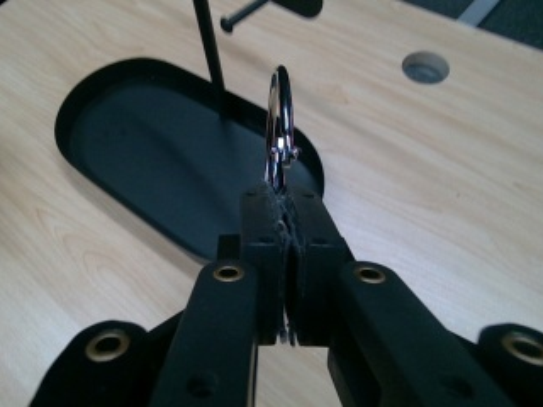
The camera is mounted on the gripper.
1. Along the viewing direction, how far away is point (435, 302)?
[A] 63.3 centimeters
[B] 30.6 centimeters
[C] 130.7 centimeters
[B] 30.6 centimeters
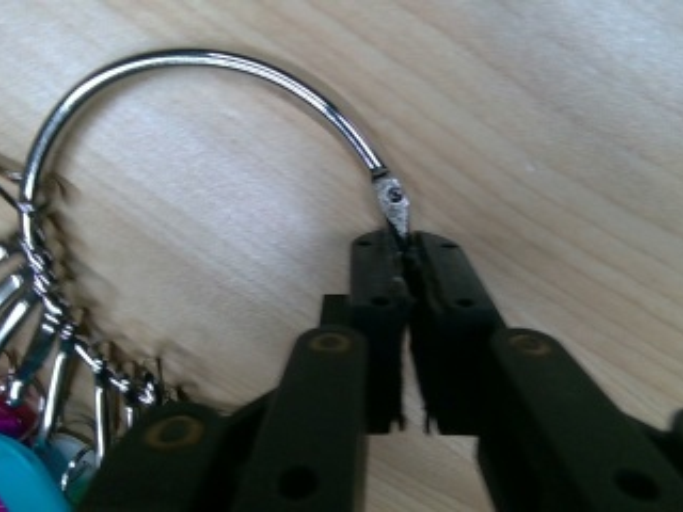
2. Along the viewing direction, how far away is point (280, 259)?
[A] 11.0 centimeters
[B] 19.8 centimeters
[A] 11.0 centimeters
